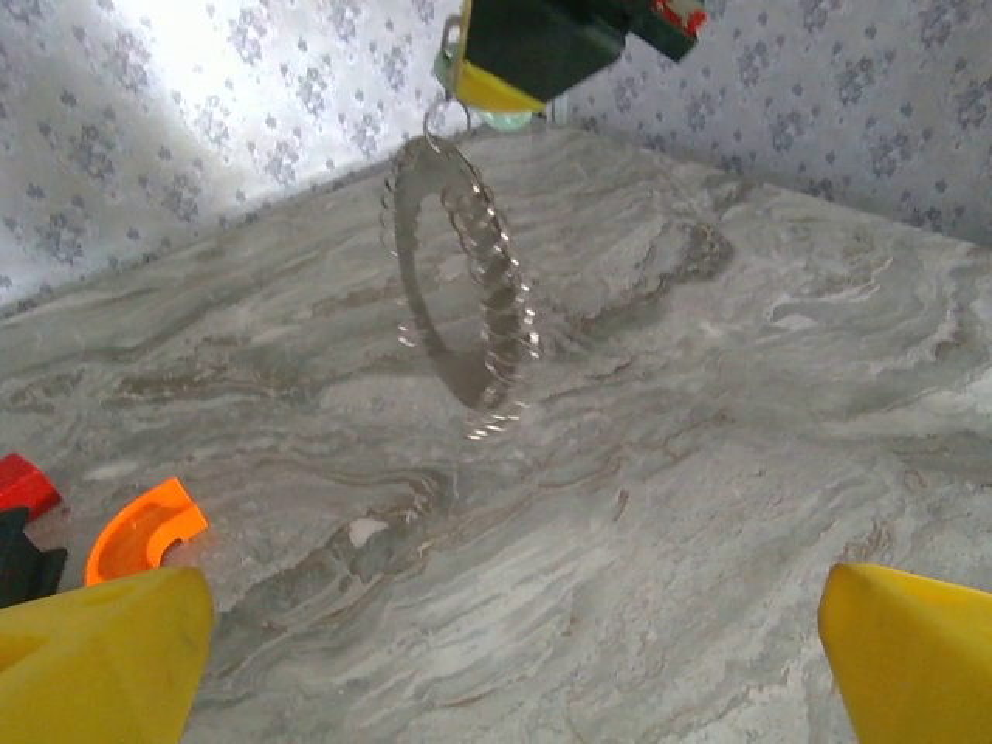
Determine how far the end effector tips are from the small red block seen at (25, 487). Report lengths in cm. 38.1 cm
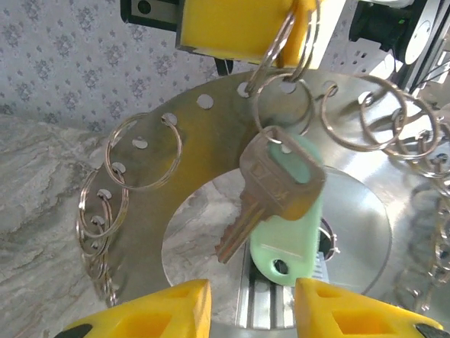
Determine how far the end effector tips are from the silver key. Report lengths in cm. 3.3 cm
